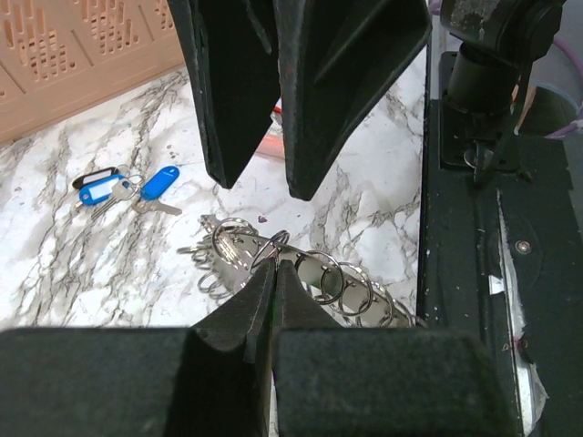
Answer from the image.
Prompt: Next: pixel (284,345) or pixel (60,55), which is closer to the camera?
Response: It looks like pixel (284,345) is nearer.

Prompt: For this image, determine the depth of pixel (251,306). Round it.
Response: Roughly 0.09 meters.

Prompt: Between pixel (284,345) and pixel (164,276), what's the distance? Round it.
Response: It's about 0.29 meters.

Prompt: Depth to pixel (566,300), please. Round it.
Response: That's 0.26 meters.

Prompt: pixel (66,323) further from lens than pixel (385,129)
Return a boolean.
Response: False

